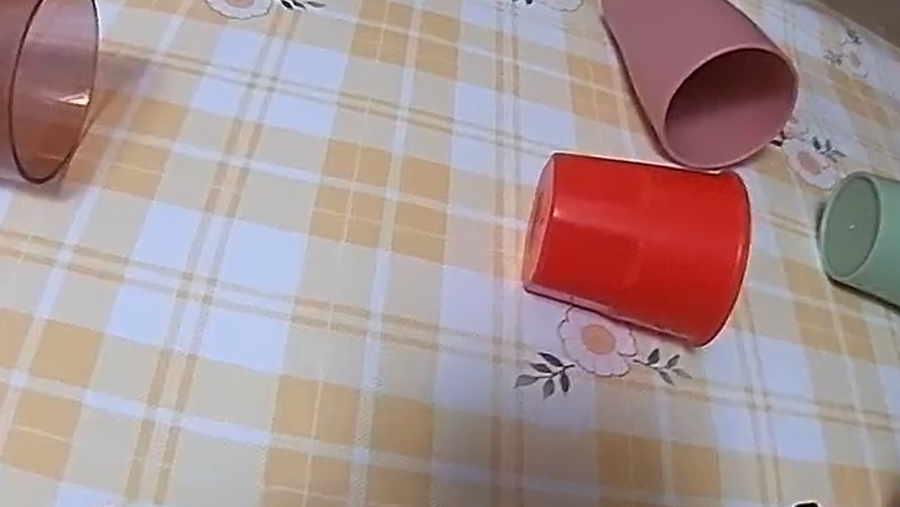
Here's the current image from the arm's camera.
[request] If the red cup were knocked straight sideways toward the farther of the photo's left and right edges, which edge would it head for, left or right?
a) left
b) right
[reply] a) left
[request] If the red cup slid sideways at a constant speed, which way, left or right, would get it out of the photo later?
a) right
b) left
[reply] b) left
